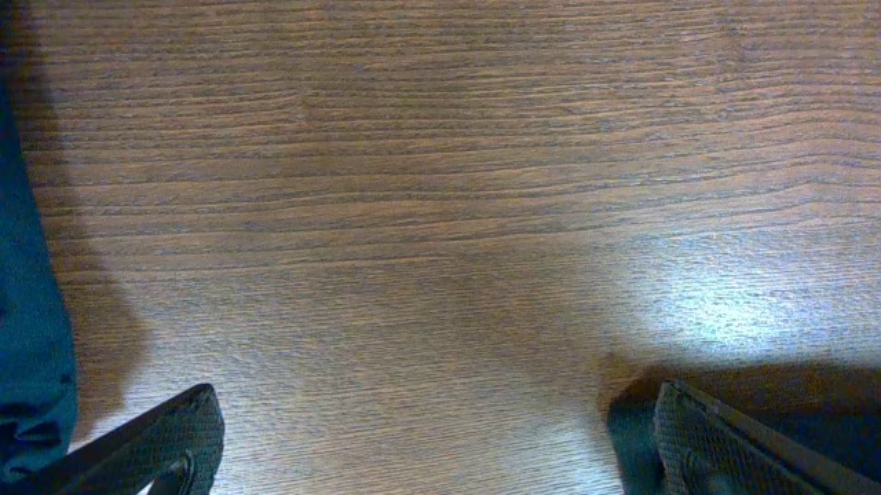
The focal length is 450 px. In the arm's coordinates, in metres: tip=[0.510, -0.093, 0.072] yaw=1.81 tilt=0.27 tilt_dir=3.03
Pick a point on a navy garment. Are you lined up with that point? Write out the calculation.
Navy garment: at (37, 366)
Spot straight below the gripper: (420, 293)
Gap right in the picture ≈ -0.130 m
Gap up in the picture ≈ -0.018 m
Picture right, in the arm's axes = (cos(yaw), sin(yaw)) = (cos(1.81), sin(1.81)) = (-0.237, 0.972)
Picture up, in the arm's axes = (-sin(yaw), cos(yaw)) = (-0.972, -0.237)
Move = gap right × picture right + gap up × picture up = -0.130 × (-0.237, 0.972) + (-0.018) × (-0.972, -0.237) = (0.048, -0.122) m
Target = tip + move = (0.510, -0.093) + (0.048, -0.122) = (0.558, -0.215) m
Distance to move = √(0.048² + (-0.122)²) = 0.131 m
Lined up (within 0.02 m)? 0.131 ≥ 0.02, so no
